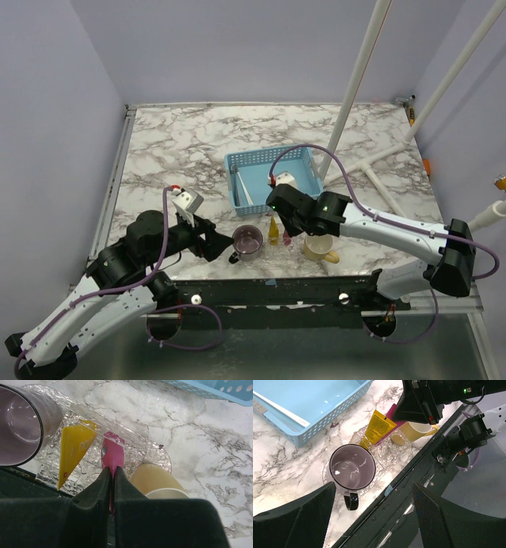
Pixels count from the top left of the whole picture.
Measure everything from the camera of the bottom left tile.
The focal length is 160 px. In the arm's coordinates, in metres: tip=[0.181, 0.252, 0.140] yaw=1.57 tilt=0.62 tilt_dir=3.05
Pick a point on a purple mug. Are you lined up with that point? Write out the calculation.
Purple mug: pixel (15, 427)
Going straight down, the gripper lands at: (113, 442)
Error right in the image ≈ -0.145 m
Error up in the image ≈ 0.030 m
Image right, in the arm's axes = (cos(yaw), sin(yaw)) = (cos(1.57), sin(1.57)) = (0.001, 1.000)
Image up, in the arm's axes = (-sin(yaw), cos(yaw)) = (-1.000, 0.001)
Move = error right × image right + error up × image up = -0.145 × (0.001, 1.000) + 0.030 × (-1.000, 0.001) = (-0.030, -0.145) m
New position = tip + move = (0.181, 0.252) + (-0.030, -0.145) = (0.151, 0.107) m
Distance to move = √((-0.030)² + (-0.145)²) = 0.148 m
Lined up (within 0.02 m)? 0.148 ≥ 0.02, so no
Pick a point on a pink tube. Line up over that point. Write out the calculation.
Pink tube: pixel (112, 452)
Going straight down, the gripper lands at: (113, 442)
Error right in the image ≈ -0.002 m
Error up in the image ≈ 0.011 m (measured in the arm's xy plane; from this camera angle, the point appears below the landing spot)
Image right, in the arm's axes = (cos(yaw), sin(yaw)) = (cos(1.57), sin(1.57)) = (0.001, 1.000)
Image up, in the arm's axes = (-sin(yaw), cos(yaw)) = (-1.000, 0.001)
Move = error right × image right + error up × image up = -0.002 × (0.001, 1.000) + 0.011 × (-1.000, 0.001) = (-0.011, -0.002) m
New position = tip + move = (0.181, 0.252) + (-0.011, -0.002) = (0.170, 0.250) m
Distance to move = √((-0.011)² + (-0.002)²) = 0.011 m
Lined up to begin with (within 0.02 m)? 0.011 < 0.02, so yes
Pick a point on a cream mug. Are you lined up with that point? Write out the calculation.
Cream mug: pixel (157, 481)
Going straight down, the gripper lands at: (113, 442)
Error right in the image ≈ 0.051 m
Error up in the image ≈ -0.032 m
Image right, in the arm's axes = (cos(yaw), sin(yaw)) = (cos(1.57), sin(1.57)) = (0.001, 1.000)
Image up, in the arm's axes = (-sin(yaw), cos(yaw)) = (-1.000, 0.001)
Move = error right × image right + error up × image up = 0.051 × (0.001, 1.000) + (-0.032) × (-1.000, 0.001) = (0.032, 0.051) m
New position = tip + move = (0.181, 0.252) + (0.032, 0.051) = (0.213, 0.303) m
Distance to move = √(0.032² + 0.051²) = 0.060 m
Lined up (within 0.02 m)? 0.060 ≥ 0.02, so no
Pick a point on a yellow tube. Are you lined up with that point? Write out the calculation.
Yellow tube: pixel (73, 448)
Going straight down, the gripper lands at: (113, 442)
Error right in the image ≈ -0.035 m
Error up in the image ≈ 0.022 m (measured in the arm's xy plane; from this camera angle, the point appears below the landing spot)
Image right, in the arm's axes = (cos(yaw), sin(yaw)) = (cos(1.57), sin(1.57)) = (0.001, 1.000)
Image up, in the arm's axes = (-sin(yaw), cos(yaw)) = (-1.000, 0.001)
Move = error right × image right + error up × image up = -0.035 × (0.001, 1.000) + 0.022 × (-1.000, 0.001) = (-0.022, -0.035) m
New position = tip + move = (0.181, 0.252) + (-0.022, -0.035) = (0.159, 0.217) m
Distance to move = √((-0.022)² + (-0.035)²) = 0.041 m
Lined up (within 0.02 m)? 0.041 ≥ 0.02, so no
